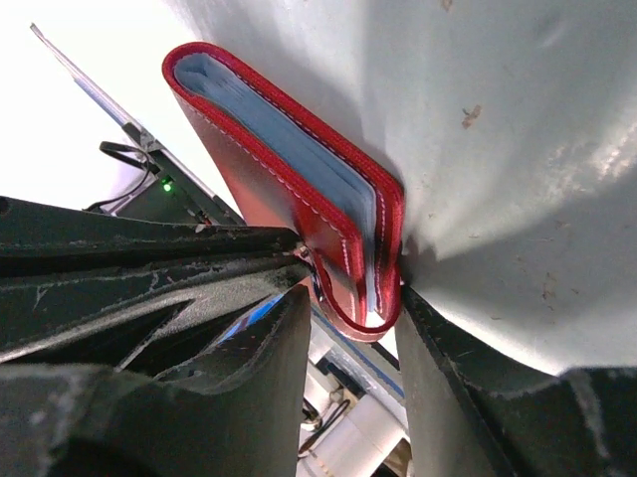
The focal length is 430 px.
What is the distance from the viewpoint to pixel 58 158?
65.2cm

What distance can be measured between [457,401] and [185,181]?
37.8 centimetres

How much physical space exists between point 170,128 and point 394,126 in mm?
240

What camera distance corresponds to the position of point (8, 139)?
1.943 ft

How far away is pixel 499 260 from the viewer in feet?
0.272

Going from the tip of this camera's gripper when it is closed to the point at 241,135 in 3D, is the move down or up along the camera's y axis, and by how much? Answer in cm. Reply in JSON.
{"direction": "up", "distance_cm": 4.4}

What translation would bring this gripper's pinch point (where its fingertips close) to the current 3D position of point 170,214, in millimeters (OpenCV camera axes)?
(-147, -40, 257)

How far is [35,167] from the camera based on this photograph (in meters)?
0.638

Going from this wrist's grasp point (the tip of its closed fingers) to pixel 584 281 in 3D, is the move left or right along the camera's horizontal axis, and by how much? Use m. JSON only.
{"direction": "right", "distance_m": 0.032}

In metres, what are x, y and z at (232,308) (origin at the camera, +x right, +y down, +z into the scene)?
(-0.026, 0.022, 0.135)

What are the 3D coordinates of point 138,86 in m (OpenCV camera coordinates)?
(-0.107, -0.091, 0.266)

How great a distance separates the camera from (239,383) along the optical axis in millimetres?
64

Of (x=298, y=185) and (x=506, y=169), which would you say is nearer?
(x=506, y=169)

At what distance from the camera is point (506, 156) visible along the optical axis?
0.199ft

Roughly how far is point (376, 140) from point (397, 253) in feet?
0.122

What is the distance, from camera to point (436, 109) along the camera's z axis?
0.066 metres

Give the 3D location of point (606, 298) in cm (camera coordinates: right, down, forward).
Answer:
(4.7, 1.0, 6.5)

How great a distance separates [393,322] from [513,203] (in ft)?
0.228

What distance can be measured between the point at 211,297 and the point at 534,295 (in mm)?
84

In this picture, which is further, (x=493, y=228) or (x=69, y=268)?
(x=69, y=268)

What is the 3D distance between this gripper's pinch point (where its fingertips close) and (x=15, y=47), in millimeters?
587

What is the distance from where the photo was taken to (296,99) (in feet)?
0.341

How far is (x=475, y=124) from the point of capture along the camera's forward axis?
2.42 inches

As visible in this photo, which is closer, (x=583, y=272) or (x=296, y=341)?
(x=583, y=272)

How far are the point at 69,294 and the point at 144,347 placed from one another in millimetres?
34
